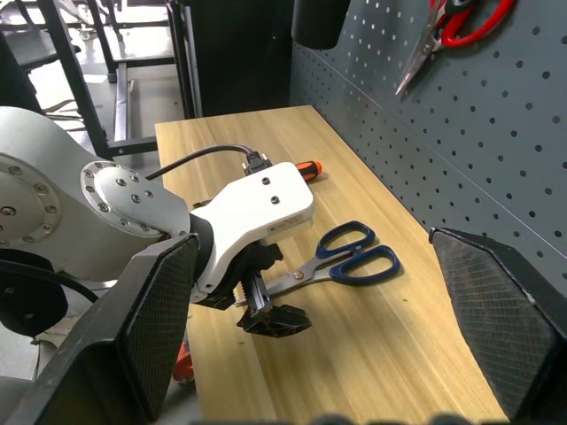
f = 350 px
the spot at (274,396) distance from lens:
11 in.
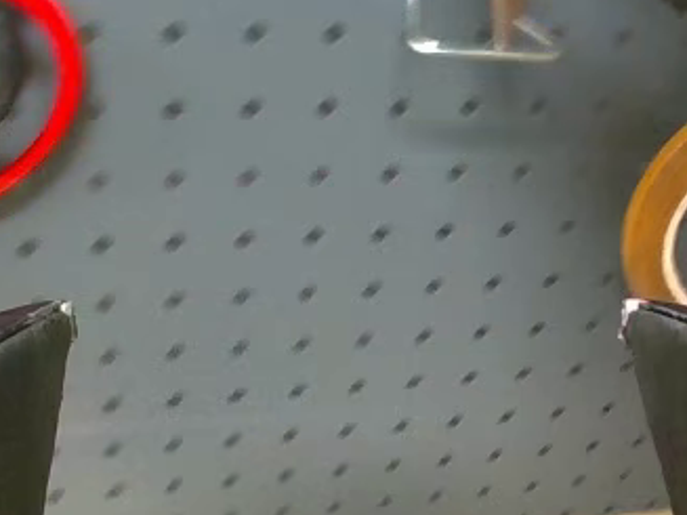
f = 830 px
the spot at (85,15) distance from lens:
9 in.
